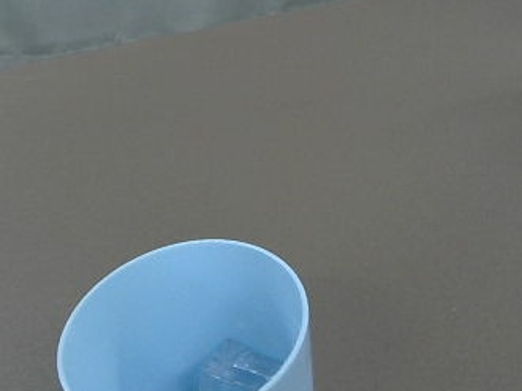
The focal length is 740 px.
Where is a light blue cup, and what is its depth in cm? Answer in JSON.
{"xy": [141, 333], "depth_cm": 25.5}
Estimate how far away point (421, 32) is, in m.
0.540
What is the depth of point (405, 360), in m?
0.291
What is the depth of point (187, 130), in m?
0.489
